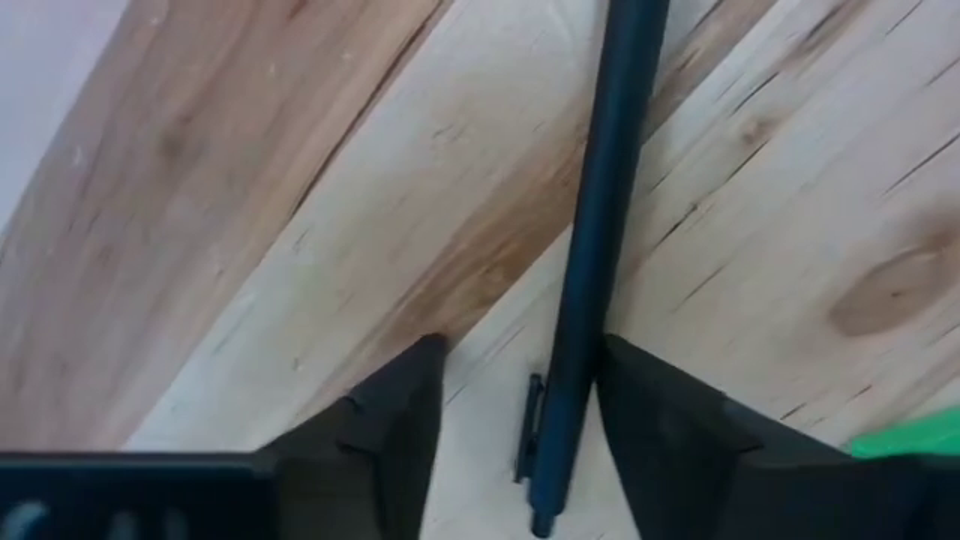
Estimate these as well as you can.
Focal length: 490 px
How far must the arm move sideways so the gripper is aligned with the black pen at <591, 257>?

My estimate is 1.0 cm right.

